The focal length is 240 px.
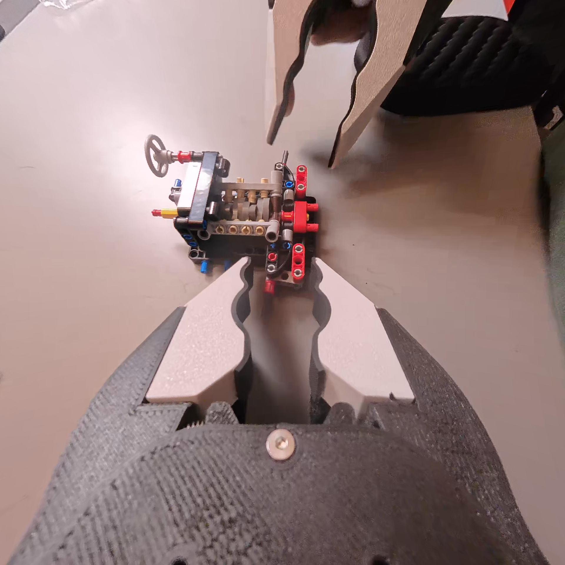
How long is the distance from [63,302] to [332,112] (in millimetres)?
273

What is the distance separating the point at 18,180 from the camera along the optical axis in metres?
0.194

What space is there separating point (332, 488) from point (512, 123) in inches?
13.23

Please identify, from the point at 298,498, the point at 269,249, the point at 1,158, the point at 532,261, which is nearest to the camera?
the point at 298,498

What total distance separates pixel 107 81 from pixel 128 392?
12.71 inches

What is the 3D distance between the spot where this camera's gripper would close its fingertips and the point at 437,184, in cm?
15.4

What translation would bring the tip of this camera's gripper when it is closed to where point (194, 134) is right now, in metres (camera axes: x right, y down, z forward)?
(-0.080, -0.120, 0.063)

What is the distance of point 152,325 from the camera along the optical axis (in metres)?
0.154

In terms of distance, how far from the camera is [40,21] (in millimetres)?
276

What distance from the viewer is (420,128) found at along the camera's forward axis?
22.2 cm

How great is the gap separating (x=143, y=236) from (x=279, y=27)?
156 millimetres

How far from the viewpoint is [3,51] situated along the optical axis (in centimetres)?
25.4

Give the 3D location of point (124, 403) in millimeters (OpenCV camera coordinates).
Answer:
(-41, 31, 61)

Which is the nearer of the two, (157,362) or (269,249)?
(157,362)

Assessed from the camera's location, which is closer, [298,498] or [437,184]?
[298,498]

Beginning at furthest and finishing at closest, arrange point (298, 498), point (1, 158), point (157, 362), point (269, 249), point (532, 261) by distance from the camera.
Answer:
1. point (1, 158)
2. point (532, 261)
3. point (269, 249)
4. point (157, 362)
5. point (298, 498)

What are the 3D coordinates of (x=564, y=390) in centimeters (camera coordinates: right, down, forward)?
(17.1, 6.5, 14.3)

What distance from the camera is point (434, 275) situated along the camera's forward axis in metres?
0.169

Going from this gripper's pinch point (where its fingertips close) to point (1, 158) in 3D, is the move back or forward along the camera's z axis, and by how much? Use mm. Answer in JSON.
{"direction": "forward", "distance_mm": 49}

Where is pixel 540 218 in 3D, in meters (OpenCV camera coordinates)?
(0.205, -0.050, 0.188)

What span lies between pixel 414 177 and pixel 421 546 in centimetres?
22.8

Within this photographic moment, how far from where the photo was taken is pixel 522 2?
249mm

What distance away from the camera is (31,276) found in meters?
0.164

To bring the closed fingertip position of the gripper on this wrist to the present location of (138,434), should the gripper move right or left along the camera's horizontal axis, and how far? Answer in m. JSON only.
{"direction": "left", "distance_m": 0.033}

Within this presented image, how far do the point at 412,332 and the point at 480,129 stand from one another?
0.703ft

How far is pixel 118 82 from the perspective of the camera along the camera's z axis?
23.9cm

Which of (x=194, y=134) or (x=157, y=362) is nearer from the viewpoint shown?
(x=157, y=362)
